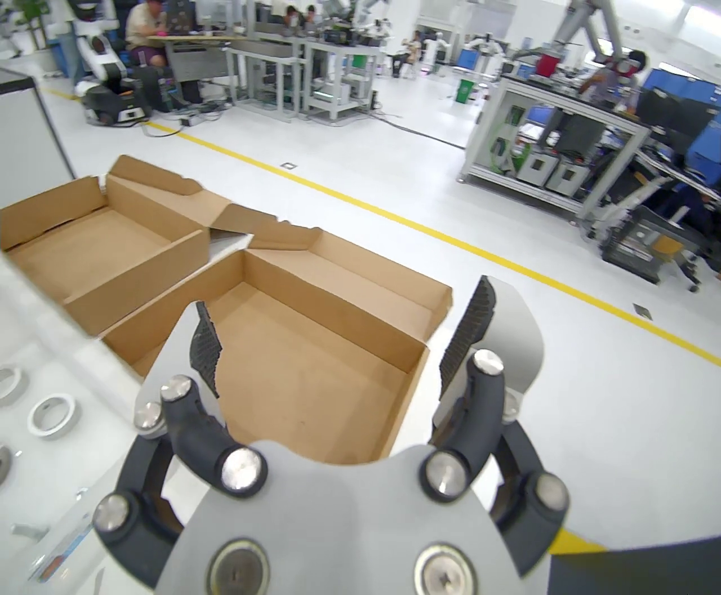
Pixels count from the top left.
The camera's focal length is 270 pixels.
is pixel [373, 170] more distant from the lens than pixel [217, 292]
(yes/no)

yes

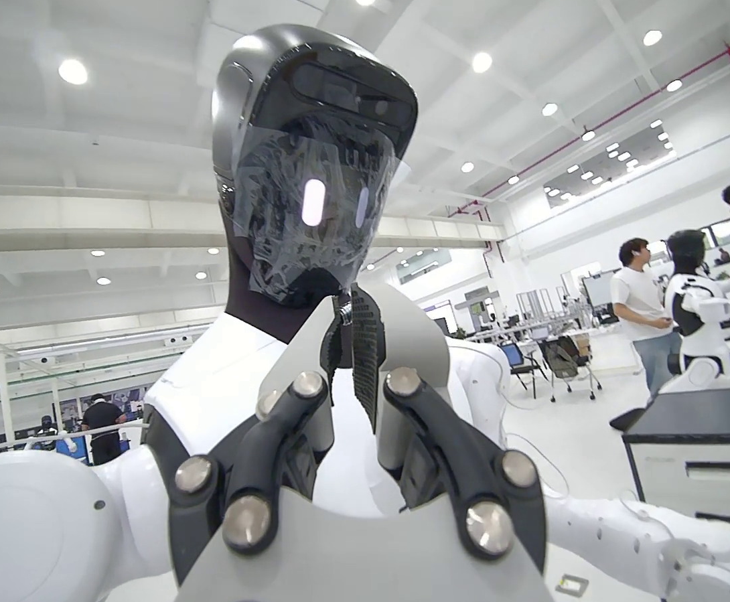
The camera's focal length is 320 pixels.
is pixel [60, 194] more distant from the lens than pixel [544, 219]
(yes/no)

no

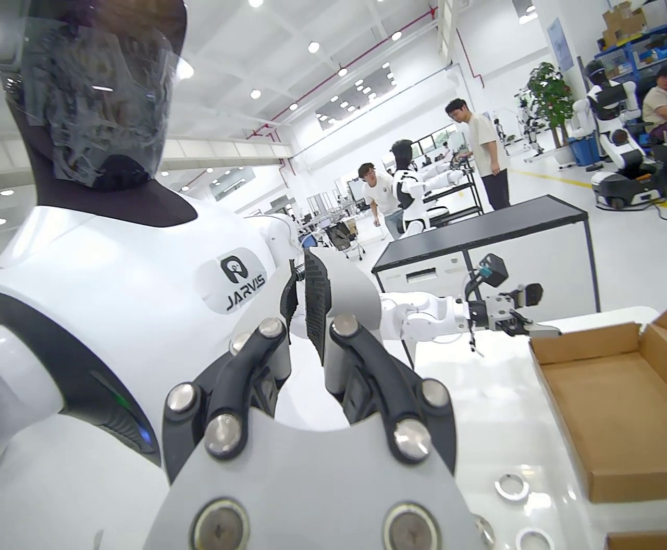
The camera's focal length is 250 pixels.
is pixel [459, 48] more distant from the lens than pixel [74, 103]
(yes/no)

yes

